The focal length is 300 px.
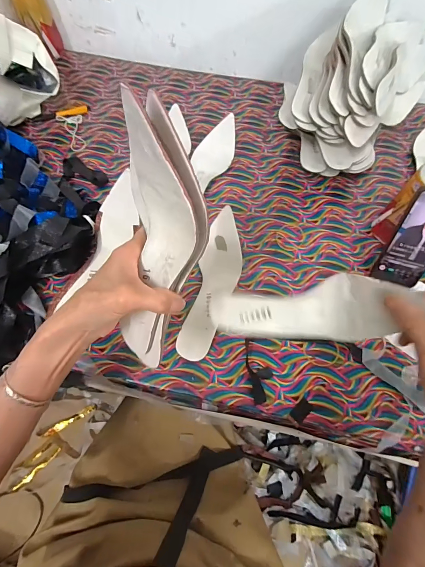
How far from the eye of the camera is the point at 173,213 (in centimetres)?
27.4

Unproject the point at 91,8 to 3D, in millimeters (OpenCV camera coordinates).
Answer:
(-284, -647, 721)

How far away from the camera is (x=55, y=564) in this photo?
0.40 metres

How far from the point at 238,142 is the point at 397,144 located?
36.3 cm

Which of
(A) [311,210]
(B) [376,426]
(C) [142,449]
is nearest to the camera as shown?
(B) [376,426]

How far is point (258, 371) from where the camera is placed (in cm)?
46.3

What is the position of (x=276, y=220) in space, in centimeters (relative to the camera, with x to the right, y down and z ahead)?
(12.3, -12.0, 58.4)

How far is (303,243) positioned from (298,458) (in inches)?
31.71

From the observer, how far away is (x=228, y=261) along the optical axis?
524 millimetres

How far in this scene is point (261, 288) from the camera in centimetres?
52.2

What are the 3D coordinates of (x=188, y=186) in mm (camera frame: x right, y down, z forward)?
(-20, -81, 255)

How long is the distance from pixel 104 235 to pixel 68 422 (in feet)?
2.83

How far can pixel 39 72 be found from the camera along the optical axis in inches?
27.22

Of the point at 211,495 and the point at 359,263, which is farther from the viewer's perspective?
the point at 359,263

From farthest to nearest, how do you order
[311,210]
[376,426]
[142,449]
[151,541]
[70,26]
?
[70,26], [311,210], [142,449], [376,426], [151,541]

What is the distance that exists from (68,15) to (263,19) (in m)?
0.47

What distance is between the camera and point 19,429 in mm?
303

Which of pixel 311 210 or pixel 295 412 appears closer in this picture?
pixel 295 412

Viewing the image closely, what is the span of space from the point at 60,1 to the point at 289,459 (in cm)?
142.5

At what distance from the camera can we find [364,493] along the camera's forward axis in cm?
97.6

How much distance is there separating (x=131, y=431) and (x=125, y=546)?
15.3cm

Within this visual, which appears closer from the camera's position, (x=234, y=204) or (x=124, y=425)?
(x=124, y=425)

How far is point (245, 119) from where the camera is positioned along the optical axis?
0.71 metres
